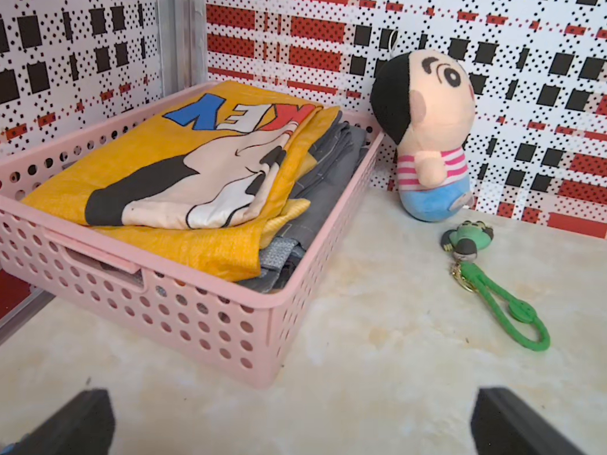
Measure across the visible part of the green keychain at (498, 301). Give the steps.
Actual size ≈ 12.3 cm
Edges: (458, 226), (523, 346)
Size in the image = √((523 − 458)² + (346 − 226)²) = 136 px
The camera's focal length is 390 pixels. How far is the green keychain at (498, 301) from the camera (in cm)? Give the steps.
Depth = focal length × actual size ÷ size in the image = 390 × 12.3 ÷ 136 = 35.3 cm
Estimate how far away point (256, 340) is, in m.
0.23
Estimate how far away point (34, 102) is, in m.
0.33
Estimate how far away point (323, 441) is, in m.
0.23
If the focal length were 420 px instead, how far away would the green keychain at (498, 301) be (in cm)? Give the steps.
Depth = focal length × actual size ÷ size in the image = 420 × 12.3 ÷ 136 = 38.0 cm
